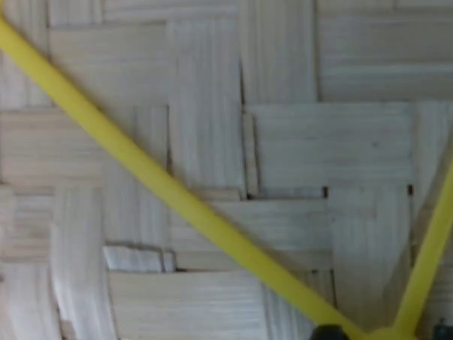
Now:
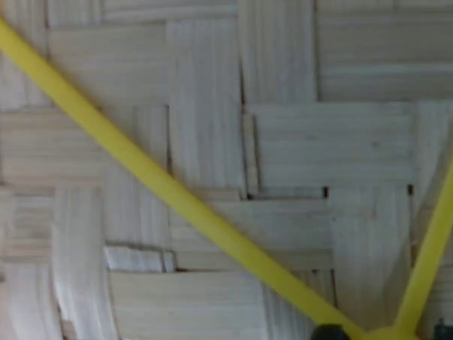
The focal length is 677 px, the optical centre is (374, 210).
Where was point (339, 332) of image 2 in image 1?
on the gripper
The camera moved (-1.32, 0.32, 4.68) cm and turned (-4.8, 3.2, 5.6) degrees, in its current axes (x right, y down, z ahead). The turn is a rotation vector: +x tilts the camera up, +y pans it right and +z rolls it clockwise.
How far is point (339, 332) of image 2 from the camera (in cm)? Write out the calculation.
Match in image 1: it moves with the camera, so can't triangulate
Estimated depth ≈ 11.1 cm
